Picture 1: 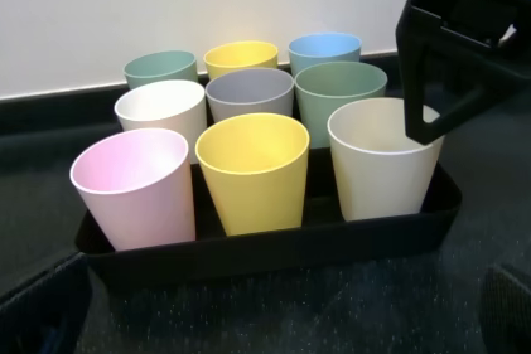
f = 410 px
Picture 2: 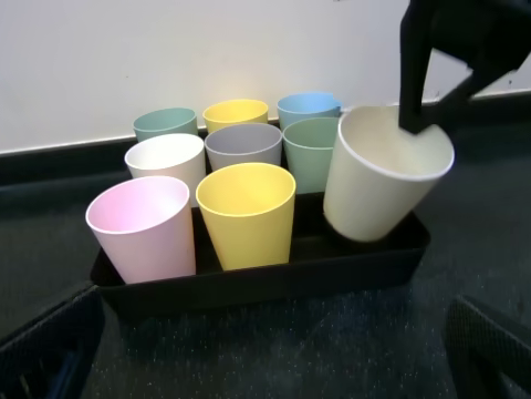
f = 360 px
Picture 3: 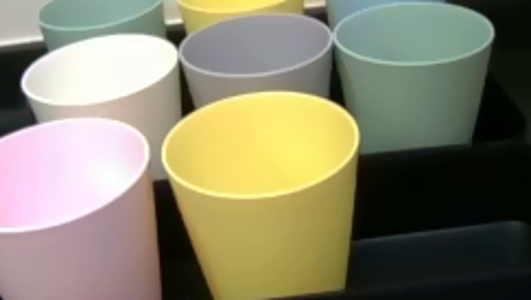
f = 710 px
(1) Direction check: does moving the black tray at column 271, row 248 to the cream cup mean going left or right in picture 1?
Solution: right
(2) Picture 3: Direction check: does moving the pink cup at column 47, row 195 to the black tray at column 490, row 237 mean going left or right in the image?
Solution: right
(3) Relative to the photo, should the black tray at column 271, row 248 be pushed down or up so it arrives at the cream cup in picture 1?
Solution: up
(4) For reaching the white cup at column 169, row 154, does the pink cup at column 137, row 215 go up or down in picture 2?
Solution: up
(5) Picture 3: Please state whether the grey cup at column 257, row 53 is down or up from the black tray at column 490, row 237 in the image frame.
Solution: up
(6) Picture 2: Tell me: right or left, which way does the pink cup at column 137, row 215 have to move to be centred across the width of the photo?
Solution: right
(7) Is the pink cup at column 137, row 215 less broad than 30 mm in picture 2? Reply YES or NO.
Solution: NO
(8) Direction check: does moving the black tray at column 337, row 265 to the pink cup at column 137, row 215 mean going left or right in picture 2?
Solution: left
